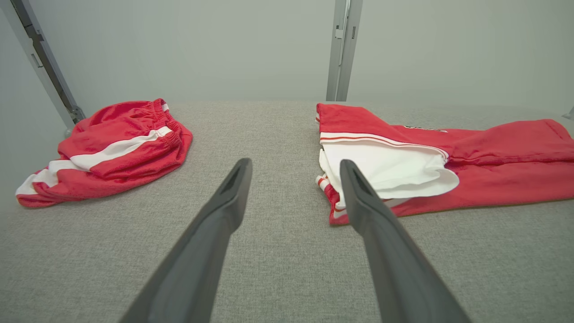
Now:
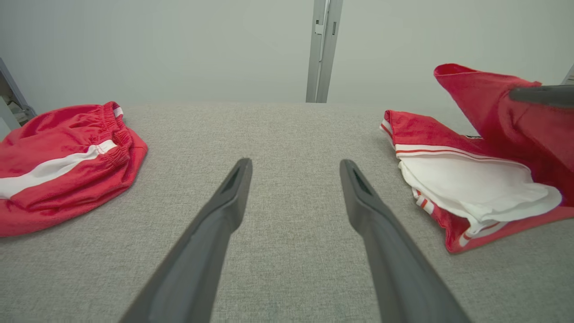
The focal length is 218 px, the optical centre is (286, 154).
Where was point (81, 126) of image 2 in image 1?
[138, 117]
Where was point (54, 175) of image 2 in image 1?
[122, 153]
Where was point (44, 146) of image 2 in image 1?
[111, 131]
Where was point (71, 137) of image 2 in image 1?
[132, 124]
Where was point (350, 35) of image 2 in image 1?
[369, 38]
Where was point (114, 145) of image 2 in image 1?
[169, 130]
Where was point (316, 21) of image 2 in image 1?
[336, 26]
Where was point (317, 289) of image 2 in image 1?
[338, 244]
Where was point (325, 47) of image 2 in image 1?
[345, 50]
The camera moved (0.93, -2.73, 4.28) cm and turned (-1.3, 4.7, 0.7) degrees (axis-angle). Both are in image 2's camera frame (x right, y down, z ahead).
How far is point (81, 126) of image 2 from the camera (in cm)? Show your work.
Same point in image 1: (138, 117)
Lens distortion: too large to triangulate
Depth by eye ≈ 29.8 cm
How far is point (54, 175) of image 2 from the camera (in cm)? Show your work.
Same point in image 1: (122, 153)
Lens distortion: too large to triangulate
Depth by eye ≈ 21.6 cm
